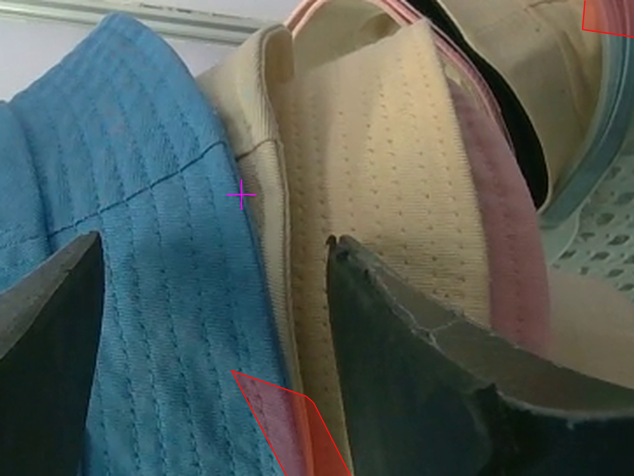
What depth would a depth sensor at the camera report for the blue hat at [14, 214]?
16.2 centimetres
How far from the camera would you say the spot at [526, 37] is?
37.1 centimetres
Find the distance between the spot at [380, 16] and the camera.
39.2 centimetres
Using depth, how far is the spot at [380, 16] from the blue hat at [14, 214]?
28.3 centimetres
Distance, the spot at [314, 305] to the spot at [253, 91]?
5.3 centimetres
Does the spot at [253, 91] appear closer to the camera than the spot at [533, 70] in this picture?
yes
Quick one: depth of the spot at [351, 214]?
16.5 centimetres
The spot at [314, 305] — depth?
15.9 centimetres
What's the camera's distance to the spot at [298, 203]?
16.7 centimetres
